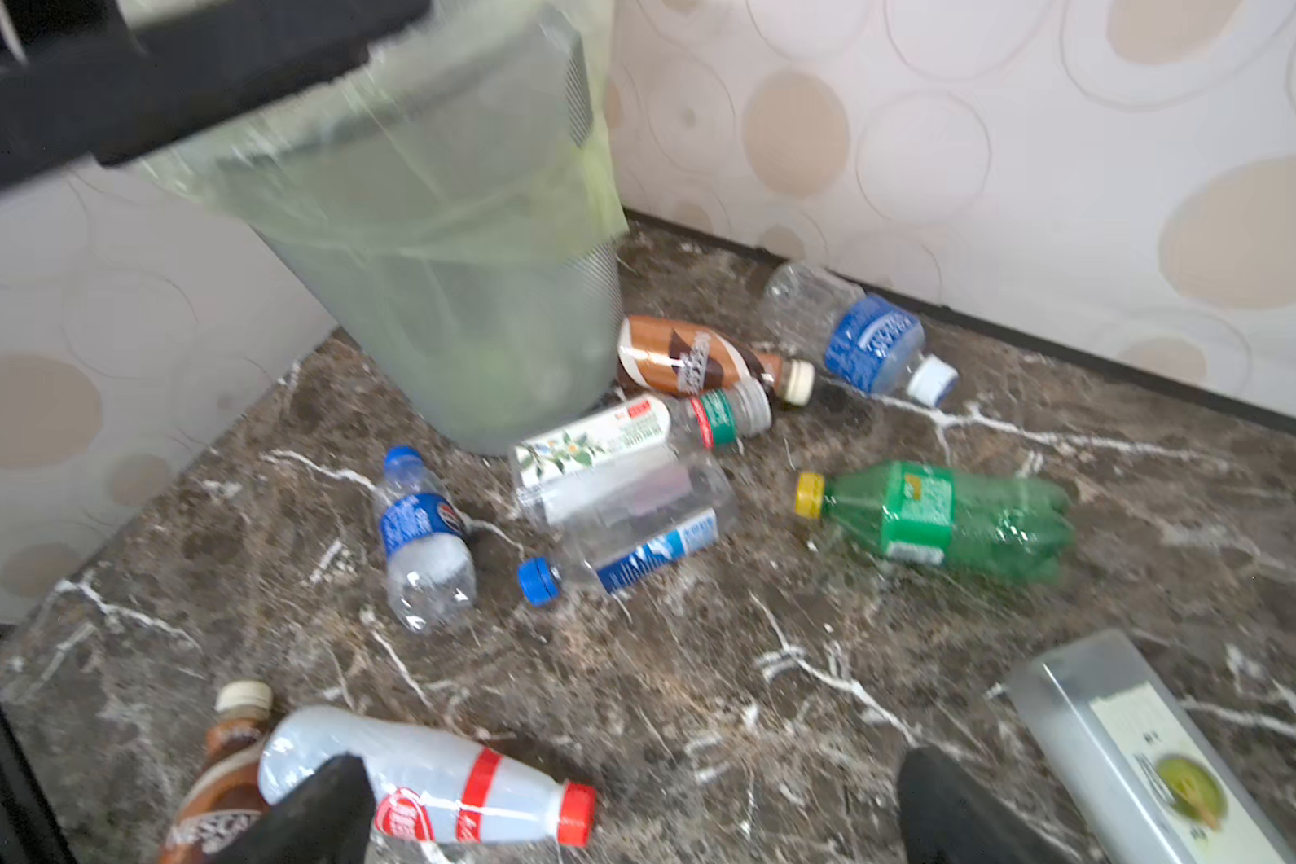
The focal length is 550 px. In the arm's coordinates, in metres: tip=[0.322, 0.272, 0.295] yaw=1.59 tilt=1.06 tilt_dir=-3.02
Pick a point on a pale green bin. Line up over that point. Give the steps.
Pale green bin: at (445, 238)
Where the gripper would land: (713, 834)
Offset right in the picture ≈ -0.110 m
Offset up in the picture ≈ 0.250 m
Picture right, in the arm's axes = (cos(yaw), sin(yaw)) = (cos(1.59), sin(1.59)) = (-0.019, 1.000)
Picture up, in the arm's axes = (-sin(yaw), cos(yaw)) = (-1.000, -0.019)
Move = offset right × picture right + offset up × picture up = -0.110 × (-0.019, 1.000) + 0.250 × (-1.000, -0.019) = (-0.248, -0.115) m
Target = tip + move = (0.322, 0.272) + (-0.248, -0.115) = (0.074, 0.157) m
Distance to move = √((-0.248)² + (-0.115)²) = 0.273 m
Lined up before moving (within 0.02 m)? 0.273 ≥ 0.02, so no
